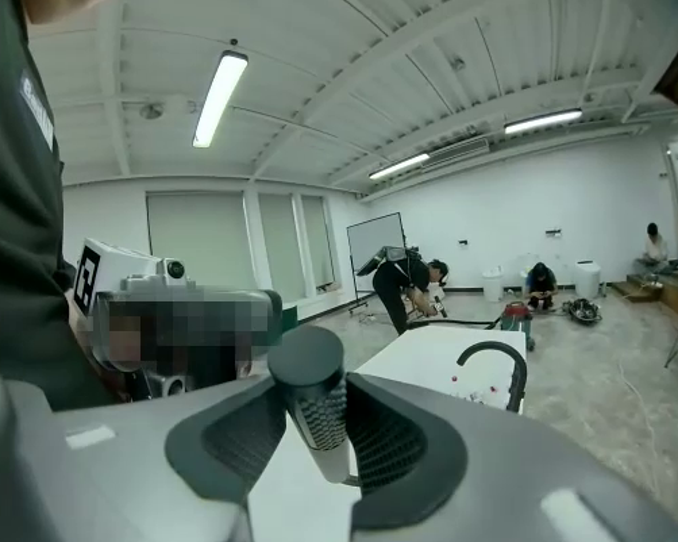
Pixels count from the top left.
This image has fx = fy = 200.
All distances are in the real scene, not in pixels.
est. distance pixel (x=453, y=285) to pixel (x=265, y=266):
13.1 ft
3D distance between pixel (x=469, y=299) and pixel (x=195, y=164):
17.3 ft
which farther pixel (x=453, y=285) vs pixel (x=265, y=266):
pixel (x=453, y=285)
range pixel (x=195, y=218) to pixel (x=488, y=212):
17.5 ft
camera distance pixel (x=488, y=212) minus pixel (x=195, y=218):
2.7 ft
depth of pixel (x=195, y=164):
7.9 ft
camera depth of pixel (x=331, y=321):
13.0 ft
